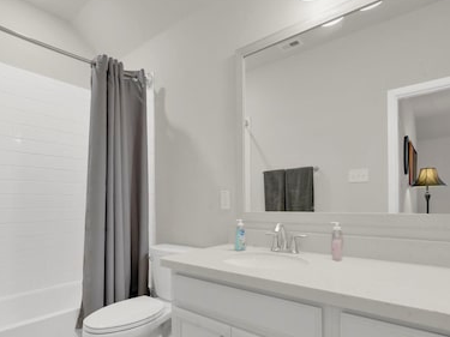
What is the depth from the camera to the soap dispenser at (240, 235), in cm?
154.9
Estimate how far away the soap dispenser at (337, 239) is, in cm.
128.4
